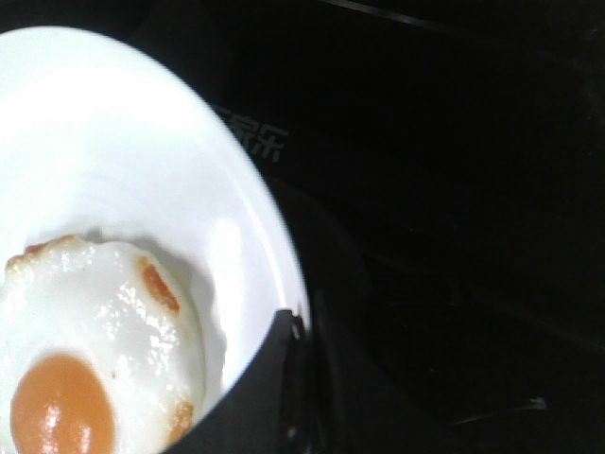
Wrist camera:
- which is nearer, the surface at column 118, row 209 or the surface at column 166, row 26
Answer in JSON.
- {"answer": "surface at column 118, row 209"}
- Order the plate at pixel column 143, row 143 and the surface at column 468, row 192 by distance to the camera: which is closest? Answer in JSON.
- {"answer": "plate at pixel column 143, row 143"}
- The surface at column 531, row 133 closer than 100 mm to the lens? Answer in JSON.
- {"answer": false}
